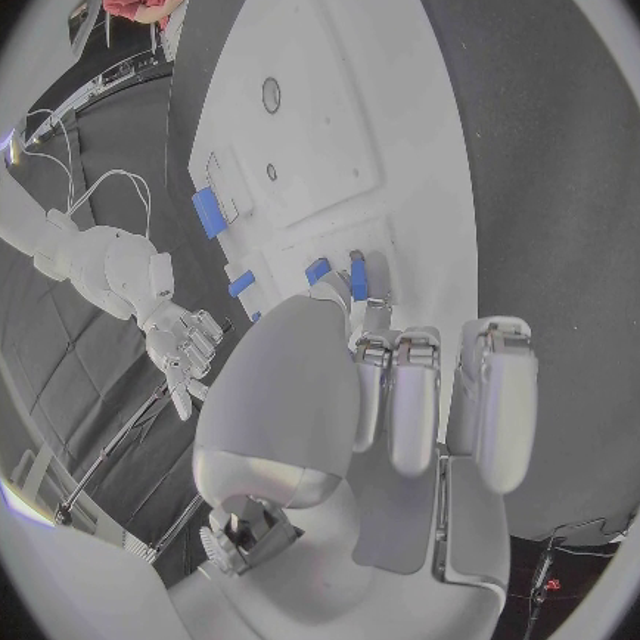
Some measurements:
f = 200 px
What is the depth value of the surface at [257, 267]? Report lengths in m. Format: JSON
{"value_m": 0.249}
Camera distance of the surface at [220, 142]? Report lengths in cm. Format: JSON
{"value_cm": 18.7}
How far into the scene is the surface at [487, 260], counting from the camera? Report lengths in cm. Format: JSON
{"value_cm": 8.7}
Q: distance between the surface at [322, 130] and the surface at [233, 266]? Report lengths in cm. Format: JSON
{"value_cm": 25.2}
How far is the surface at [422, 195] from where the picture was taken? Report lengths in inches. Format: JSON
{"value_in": 3.6}
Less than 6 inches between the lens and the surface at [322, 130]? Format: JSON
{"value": true}
